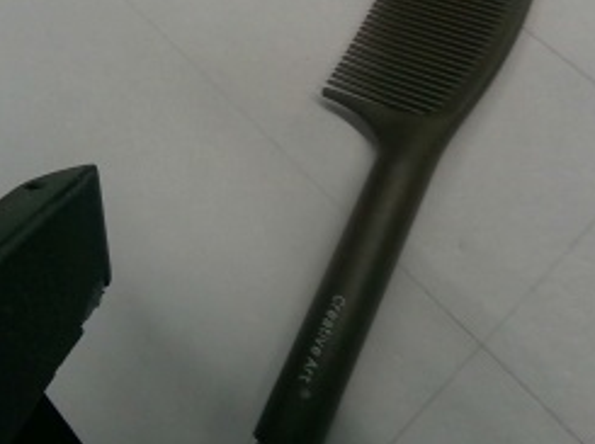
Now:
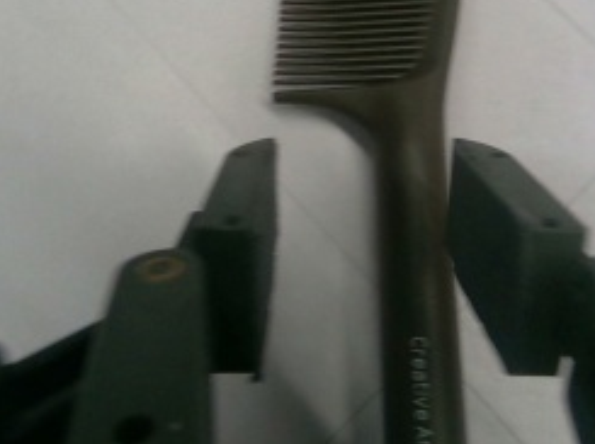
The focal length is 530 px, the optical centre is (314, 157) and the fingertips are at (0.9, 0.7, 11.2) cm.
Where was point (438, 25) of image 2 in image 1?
[468, 86]
